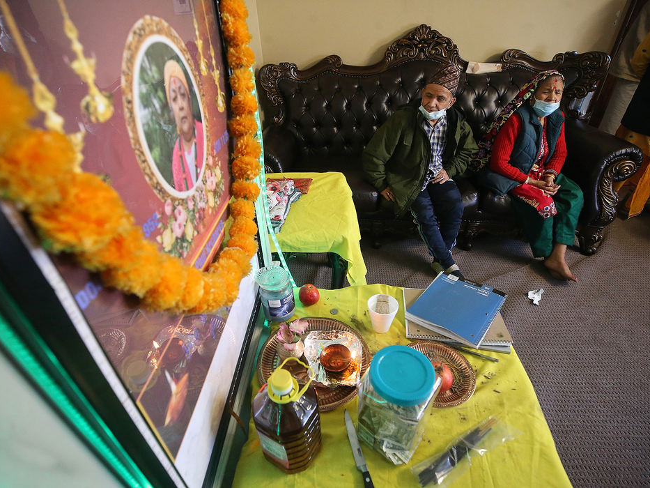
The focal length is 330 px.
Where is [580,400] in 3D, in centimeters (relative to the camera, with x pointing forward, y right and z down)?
(147, 114, 70)

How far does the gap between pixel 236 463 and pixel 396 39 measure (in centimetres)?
294

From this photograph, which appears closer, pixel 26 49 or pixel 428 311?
pixel 26 49

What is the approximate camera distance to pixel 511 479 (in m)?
0.60

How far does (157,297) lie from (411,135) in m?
1.93

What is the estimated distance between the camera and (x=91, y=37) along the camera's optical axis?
0.33 m

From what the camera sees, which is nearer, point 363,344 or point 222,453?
point 222,453

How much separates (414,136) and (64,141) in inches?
79.4

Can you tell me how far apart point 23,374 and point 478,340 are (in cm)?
86

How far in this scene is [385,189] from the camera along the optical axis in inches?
85.9

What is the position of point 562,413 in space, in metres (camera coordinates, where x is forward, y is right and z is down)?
(1.42, 1.02, 0.73)

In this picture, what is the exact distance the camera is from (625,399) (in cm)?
147

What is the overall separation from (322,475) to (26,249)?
60cm

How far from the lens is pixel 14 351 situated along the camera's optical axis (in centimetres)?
28

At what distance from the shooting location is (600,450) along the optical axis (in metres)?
1.30

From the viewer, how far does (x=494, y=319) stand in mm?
889

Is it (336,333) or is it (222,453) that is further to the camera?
(336,333)

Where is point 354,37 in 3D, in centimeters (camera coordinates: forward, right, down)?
(266, 24, -166)

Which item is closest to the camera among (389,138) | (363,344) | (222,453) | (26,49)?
(26,49)

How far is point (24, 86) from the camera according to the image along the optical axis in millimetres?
256

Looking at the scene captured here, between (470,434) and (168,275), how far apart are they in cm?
65

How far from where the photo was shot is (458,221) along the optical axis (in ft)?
7.06

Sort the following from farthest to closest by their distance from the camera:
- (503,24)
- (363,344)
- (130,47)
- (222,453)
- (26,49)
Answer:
(503,24), (363,344), (222,453), (130,47), (26,49)
